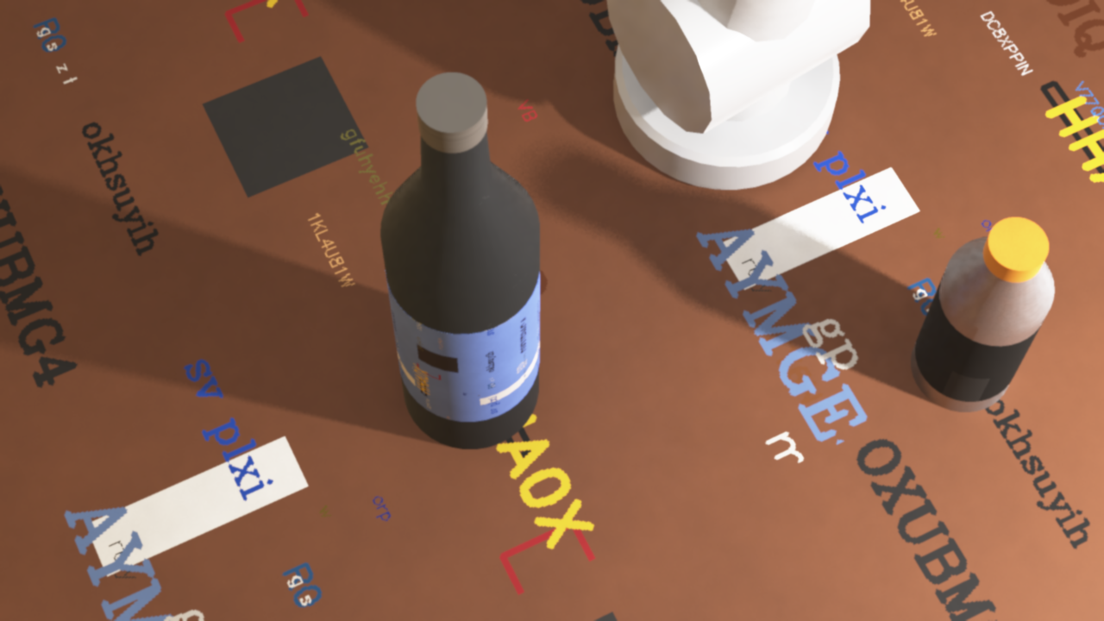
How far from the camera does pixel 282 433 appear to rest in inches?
43.52

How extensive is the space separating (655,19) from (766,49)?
0.062m

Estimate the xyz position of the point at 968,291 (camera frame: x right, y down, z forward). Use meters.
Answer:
(0.212, -0.009, 1.018)

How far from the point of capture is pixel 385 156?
1182 mm

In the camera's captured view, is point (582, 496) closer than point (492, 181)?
No

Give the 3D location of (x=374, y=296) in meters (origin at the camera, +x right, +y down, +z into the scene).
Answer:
(-0.101, -0.008, 1.142)

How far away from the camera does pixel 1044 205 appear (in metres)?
1.172

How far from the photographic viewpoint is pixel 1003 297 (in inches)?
39.68

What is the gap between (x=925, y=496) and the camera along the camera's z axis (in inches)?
43.02

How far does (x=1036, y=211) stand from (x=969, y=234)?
43mm

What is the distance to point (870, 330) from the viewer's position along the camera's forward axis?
113.6cm

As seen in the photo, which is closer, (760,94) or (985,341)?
(985,341)

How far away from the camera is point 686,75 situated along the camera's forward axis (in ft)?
3.560

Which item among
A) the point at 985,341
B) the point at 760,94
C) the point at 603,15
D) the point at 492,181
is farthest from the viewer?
the point at 603,15

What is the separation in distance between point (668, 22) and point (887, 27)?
0.214 m

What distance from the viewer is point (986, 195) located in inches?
46.23

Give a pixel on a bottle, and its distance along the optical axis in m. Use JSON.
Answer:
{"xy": [984, 316], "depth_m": 1.018}

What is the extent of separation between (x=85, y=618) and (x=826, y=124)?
0.502 meters
